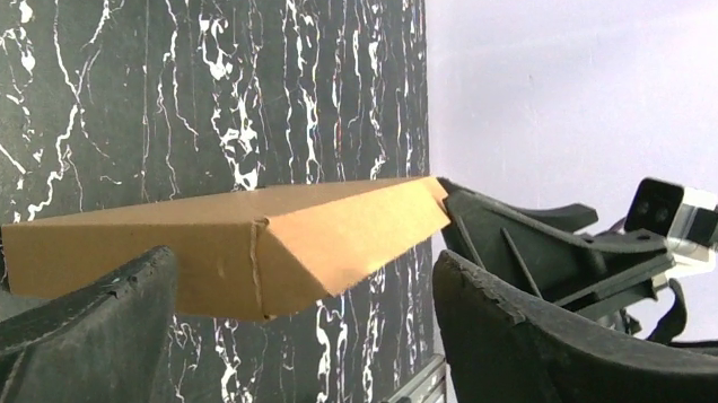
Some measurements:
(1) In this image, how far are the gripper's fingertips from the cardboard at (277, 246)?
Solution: Approx. 1.0 cm
